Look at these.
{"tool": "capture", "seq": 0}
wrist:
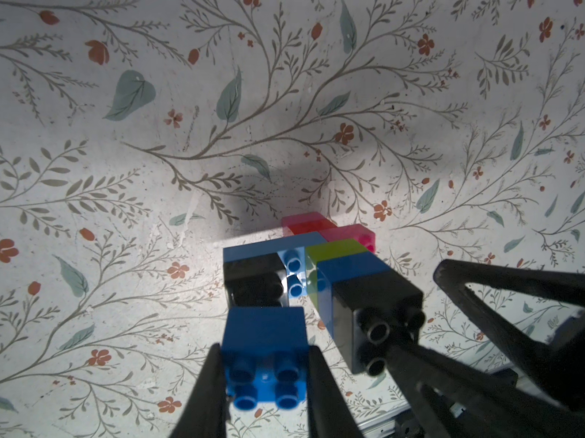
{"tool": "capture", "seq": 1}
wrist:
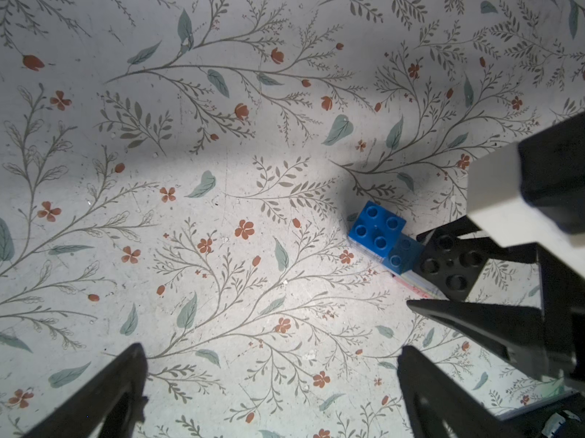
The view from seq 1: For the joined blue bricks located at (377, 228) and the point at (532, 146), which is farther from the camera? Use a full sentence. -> Between the joined blue bricks located at (377, 228) and the point at (532, 146), the greater distance from the camera belongs to the joined blue bricks located at (377, 228).
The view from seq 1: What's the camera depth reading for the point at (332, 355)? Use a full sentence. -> The scene depth at the point at (332, 355) is 25.6 centimetres.
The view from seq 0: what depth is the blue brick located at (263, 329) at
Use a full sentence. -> Seen from the camera, the blue brick located at (263, 329) lies at a depth of 9.2 centimetres.
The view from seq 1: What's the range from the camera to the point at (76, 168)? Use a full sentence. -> The camera sees the point at (76, 168) at a depth of 17.3 centimetres.
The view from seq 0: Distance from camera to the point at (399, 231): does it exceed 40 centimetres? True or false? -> false
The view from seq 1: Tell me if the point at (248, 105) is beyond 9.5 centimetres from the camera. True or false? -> true
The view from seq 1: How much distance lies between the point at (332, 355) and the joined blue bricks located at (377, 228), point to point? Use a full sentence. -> From the point at (332, 355) to the joined blue bricks located at (377, 228) it is 14.4 centimetres.
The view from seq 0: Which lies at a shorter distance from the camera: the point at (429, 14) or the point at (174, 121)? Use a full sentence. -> Of the two, the point at (429, 14) and the point at (174, 121), the one nearest the camera is the point at (174, 121).
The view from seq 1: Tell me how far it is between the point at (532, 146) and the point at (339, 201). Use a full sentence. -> Measured point to point, the point at (532, 146) and the point at (339, 201) are 14.7 centimetres apart.
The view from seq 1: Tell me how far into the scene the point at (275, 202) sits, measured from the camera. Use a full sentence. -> The point at (275, 202) is at a depth of 22.0 centimetres.
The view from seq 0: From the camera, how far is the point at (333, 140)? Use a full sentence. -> The z-distance from the camera to the point at (333, 140) is 19.6 centimetres.
